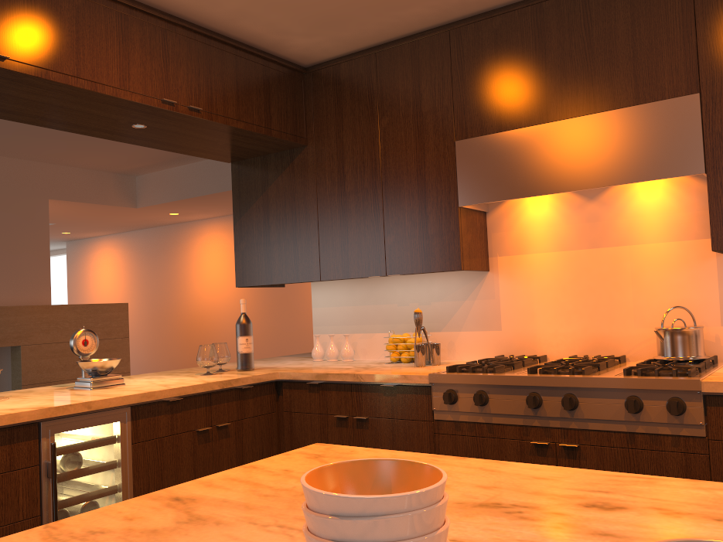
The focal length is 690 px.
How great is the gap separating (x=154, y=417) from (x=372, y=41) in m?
2.14

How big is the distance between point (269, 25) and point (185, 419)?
6.17 ft

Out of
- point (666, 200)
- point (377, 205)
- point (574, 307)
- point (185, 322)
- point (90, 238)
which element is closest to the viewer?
point (666, 200)

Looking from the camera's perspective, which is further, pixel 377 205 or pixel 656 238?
pixel 377 205

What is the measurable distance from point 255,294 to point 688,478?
24.5 ft

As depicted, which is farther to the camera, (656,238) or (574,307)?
(574,307)

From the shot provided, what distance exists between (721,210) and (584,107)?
0.71 meters

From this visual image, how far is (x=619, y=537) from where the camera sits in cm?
86

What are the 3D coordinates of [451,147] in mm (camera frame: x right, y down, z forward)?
(433, -597, 3310)

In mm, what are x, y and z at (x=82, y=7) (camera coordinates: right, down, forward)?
(-1111, -1049, 2750)

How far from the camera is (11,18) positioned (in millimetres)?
2513

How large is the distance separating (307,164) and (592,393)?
2.03m

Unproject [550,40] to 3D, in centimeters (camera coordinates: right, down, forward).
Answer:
(84, -102, 303)

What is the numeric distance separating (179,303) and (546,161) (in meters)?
8.14

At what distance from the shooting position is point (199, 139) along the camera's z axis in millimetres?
3601

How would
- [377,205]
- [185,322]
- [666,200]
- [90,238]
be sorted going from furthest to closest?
[90,238] → [185,322] → [377,205] → [666,200]

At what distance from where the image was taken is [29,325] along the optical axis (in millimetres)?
7269

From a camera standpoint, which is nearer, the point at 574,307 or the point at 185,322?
the point at 574,307

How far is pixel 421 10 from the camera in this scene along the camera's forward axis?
321 centimetres

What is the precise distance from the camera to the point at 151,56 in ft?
9.86

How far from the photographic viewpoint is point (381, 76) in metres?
3.55

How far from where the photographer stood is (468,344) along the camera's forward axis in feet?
11.7

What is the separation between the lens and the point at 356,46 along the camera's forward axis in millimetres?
3624
